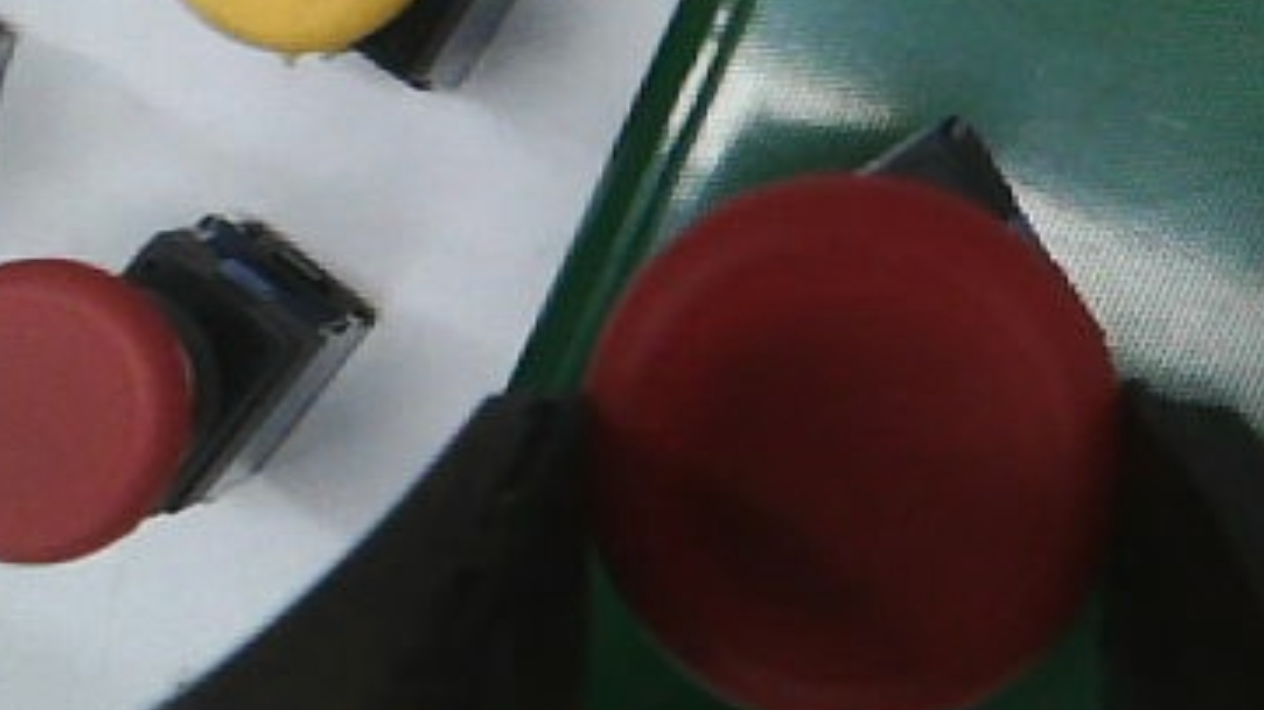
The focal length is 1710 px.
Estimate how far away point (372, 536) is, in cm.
9.8
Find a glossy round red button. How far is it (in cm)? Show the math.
Pixel: (856, 389)
Edge pixels: (596, 452), (1115, 452)
Size in the image = 1115 - 596 = 519 px
Real size ≈ 3.7 cm
Depth = focal length × real size / size in the image = 1710 × 3.7 / 519 = 12.2 cm
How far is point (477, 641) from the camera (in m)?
0.089
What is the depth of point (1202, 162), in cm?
22.2
